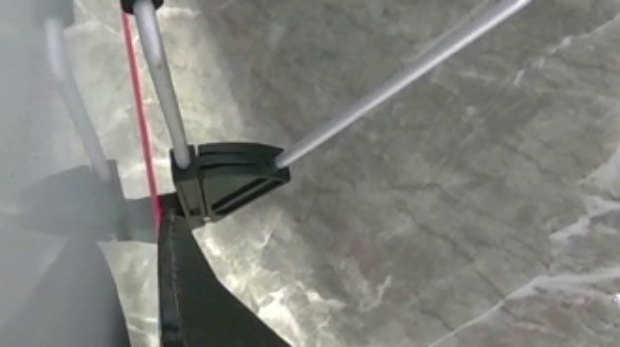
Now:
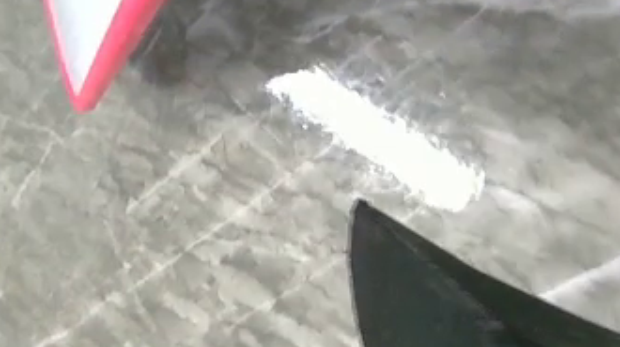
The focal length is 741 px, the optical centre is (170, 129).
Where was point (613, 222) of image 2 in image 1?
out of view
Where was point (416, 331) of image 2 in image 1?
on the gripper
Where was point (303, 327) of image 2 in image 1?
out of view
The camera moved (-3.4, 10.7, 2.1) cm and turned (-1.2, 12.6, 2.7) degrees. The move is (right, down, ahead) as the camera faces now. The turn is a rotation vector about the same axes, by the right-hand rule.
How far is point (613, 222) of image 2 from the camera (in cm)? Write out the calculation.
Match in image 1: out of view, so can't triangulate
Estimated depth ≈ 20.4 cm
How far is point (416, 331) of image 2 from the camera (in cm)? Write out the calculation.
Match in image 1: it moves with the camera, so can't triangulate
Estimated depth ≈ 10.7 cm
